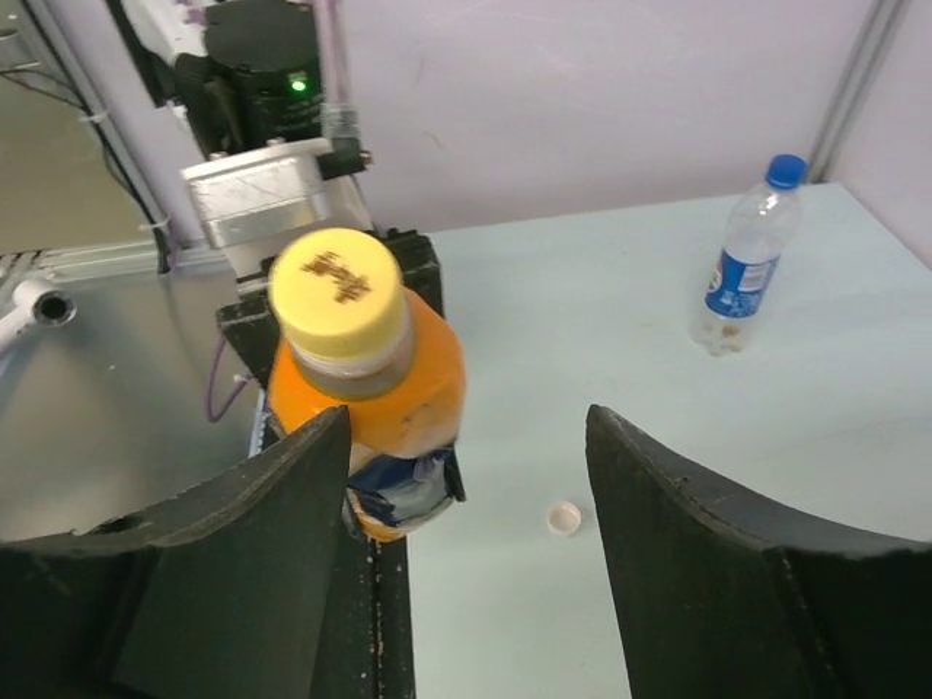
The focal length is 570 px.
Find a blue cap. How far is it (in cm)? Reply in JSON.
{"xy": [788, 168], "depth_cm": 50.1}
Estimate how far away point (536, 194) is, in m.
0.90
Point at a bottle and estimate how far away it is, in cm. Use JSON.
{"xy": [765, 219], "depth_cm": 53.3}
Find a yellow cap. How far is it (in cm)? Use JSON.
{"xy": [335, 280], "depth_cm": 12.6}
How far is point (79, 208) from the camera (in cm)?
81.0
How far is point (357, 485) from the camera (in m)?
0.20
